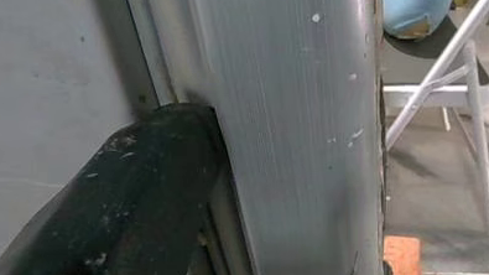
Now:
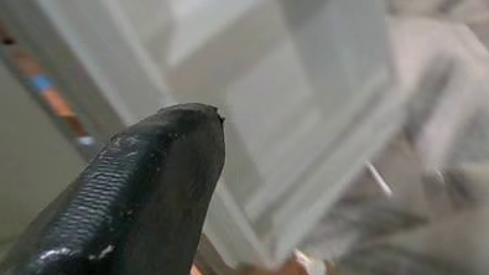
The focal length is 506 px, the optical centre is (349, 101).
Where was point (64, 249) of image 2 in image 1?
on the gripper
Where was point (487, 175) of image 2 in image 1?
out of view
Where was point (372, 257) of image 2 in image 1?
out of view
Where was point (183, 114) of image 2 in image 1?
on the gripper
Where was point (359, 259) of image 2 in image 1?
out of view
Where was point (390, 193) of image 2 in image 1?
out of view
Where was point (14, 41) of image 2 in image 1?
out of view
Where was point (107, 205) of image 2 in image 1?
on the gripper
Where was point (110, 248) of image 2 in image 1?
on the gripper
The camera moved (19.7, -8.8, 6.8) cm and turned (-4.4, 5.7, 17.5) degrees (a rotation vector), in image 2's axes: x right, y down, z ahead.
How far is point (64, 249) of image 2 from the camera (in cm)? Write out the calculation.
Same point in image 1: it moves with the camera, so can't triangulate
Depth ≈ 5.6 cm
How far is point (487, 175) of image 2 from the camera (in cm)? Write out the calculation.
Same point in image 1: out of view, so can't triangulate
Depth ≈ 112.5 cm
